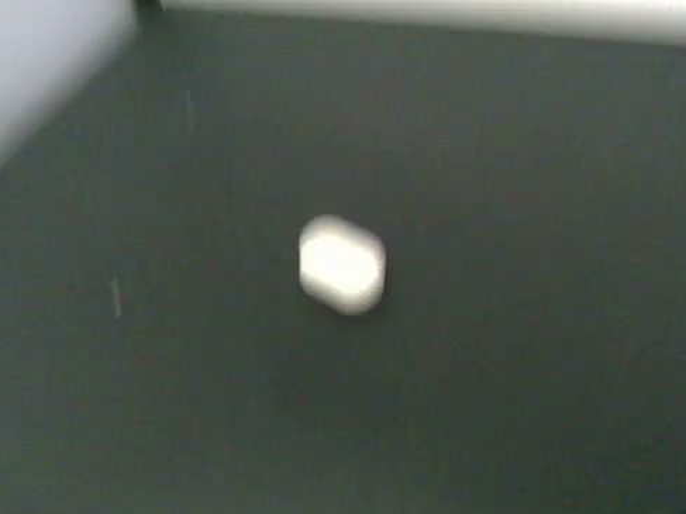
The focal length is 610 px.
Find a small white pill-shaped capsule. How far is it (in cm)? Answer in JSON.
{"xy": [341, 249], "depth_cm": 41.7}
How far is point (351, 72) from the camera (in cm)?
56.4
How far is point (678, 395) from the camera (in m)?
0.34
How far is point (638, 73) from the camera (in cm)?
48.6
